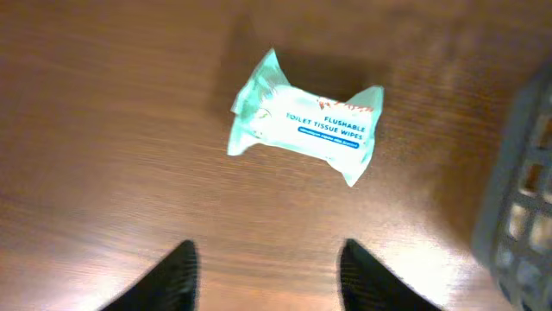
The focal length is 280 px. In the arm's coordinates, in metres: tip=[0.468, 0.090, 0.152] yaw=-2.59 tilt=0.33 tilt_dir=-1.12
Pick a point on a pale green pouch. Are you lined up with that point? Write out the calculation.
Pale green pouch: at (302, 122)
Where the gripper would land: (270, 170)
Gap right in the picture ~ 0.022 m
Gap up in the picture ~ 0.044 m
Picture right, in the arm's axes = (cos(yaw), sin(yaw)) = (cos(-2.59), sin(-2.59)) = (-0.852, -0.524)
Picture up, in the arm's axes = (-sin(yaw), cos(yaw)) = (0.524, -0.852)
Move = gap right * picture right + gap up * picture up = 0.022 * (-0.852, -0.524) + 0.044 * (0.524, -0.852) = (0.004, -0.049) m
New position = tip + move = (0.468, 0.090) + (0.004, -0.049) = (0.472, 0.041) m
Length of the move = sqrt(0.004**2 + (-0.049)**2) = 0.049 m
Lined up (within 0.02 m)? 0.049 >= 0.02, so no
